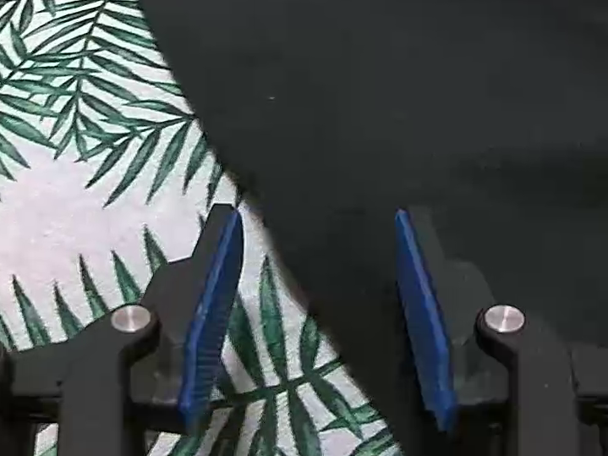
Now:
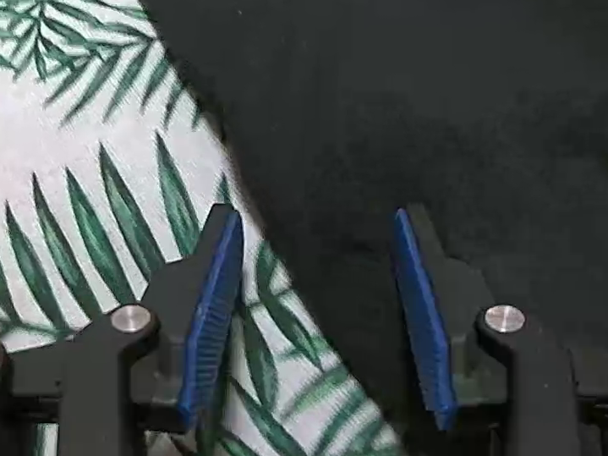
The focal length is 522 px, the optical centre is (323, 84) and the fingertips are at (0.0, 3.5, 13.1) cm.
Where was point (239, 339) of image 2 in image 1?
[284, 412]
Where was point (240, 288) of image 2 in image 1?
[285, 364]
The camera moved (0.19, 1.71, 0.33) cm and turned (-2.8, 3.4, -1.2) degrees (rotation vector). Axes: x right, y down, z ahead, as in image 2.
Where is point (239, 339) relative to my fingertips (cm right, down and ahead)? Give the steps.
In image 1: (284, 412)
Lens distortion: too large to triangulate
Depth ≈ 11.9 cm
Right of the camera ≈ -2.1 cm
Down from the camera ≈ 6.4 cm
From the fingertips = (right, down, depth) − fingertips = (-2.1, 6.4, 11.9) − (0.0, 3.5, 13.1) = (-2.1, 2.9, -1.2) cm
Between the fingers? no
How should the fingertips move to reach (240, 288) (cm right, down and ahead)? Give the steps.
In image 1: (285, 364)
Lens distortion: too large to triangulate
Depth ≈ 12.8 cm
Right of the camera ≈ -2.2 cm
Down from the camera ≈ 5.3 cm
From the fingertips = (right, down, depth) − fingertips = (-2.2, 5.3, 12.8) − (0.0, 3.5, 13.1) = (-2.2, 1.8, -0.3) cm
Between the fingers? maybe
